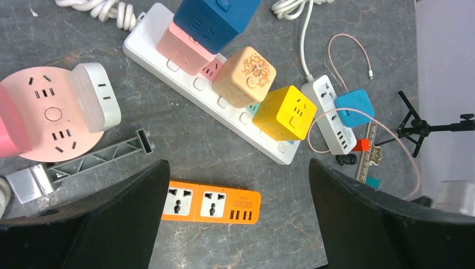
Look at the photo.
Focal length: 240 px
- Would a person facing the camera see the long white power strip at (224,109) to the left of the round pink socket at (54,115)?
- yes
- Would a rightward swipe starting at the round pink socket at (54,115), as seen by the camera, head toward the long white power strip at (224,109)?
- yes
